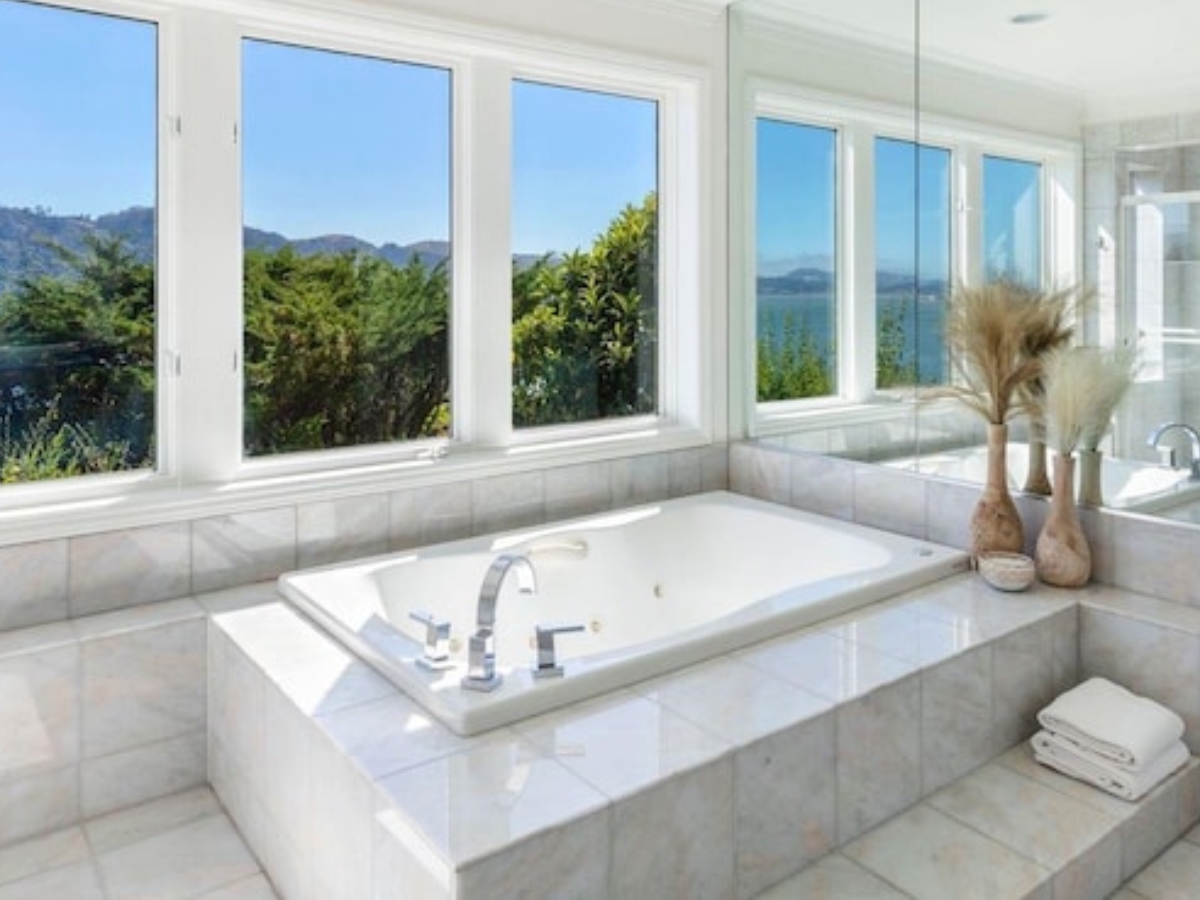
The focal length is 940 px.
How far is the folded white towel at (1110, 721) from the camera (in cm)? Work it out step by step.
Endpoints: (1057, 696), (1170, 747)
Actual size ≈ 29.6 cm
Apparent size = √((1170 − 1057)² + (747 − 696)²) = 124 px
Depth = focal length × actual size ÷ apparent size = 940 × 29.6 ÷ 124 = 224.4 cm
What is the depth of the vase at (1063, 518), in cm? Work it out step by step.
Endpoints: (1055, 452), (1070, 589)
Actual size ≈ 39.1 cm
Apparent size = √((1070 − 1055)² + (589 − 452)²) = 138 px
Depth = focal length × actual size ÷ apparent size = 940 × 39.1 ÷ 138 = 266.3 cm
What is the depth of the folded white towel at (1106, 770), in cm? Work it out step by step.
Endpoints: (1030, 747), (1190, 759)
Actual size ≈ 37.8 cm
Apparent size = √((1190 − 1030)² + (759 − 747)²) = 160 px
Depth = focal length × actual size ÷ apparent size = 940 × 37.8 ÷ 160 = 222.1 cm
